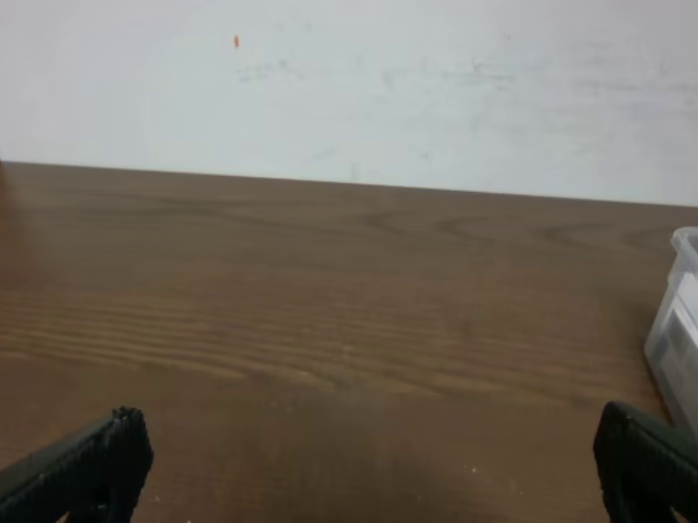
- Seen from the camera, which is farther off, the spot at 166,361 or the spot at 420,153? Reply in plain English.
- Of the spot at 166,361 and the spot at 420,153, the one farther from the camera is the spot at 420,153.
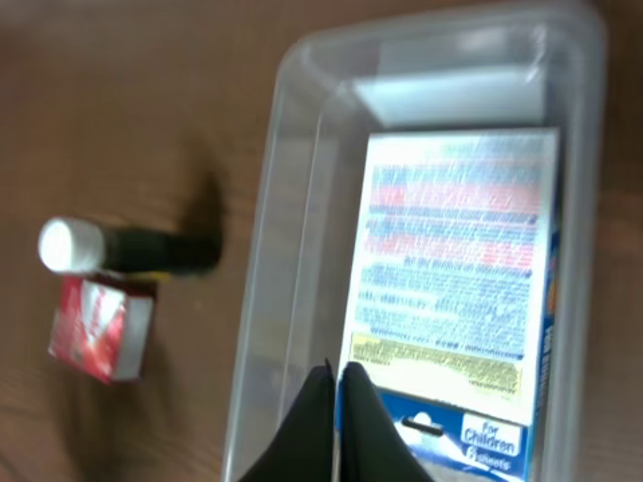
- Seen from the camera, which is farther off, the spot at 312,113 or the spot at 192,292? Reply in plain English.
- Of the spot at 312,113 and the spot at 192,292, the one farther from the camera is the spot at 192,292.
